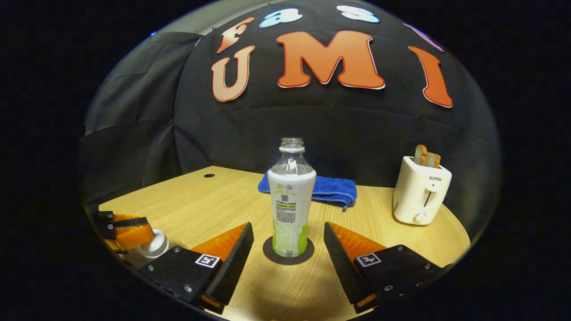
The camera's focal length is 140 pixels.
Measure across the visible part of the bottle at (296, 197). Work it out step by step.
Real size ≈ 4.6 cm
Endpoints: (271, 197), (311, 197)
Size in the image = 311 - 271 = 40 px
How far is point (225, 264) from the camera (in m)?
0.066
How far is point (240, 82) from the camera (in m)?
0.470
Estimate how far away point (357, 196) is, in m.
0.386
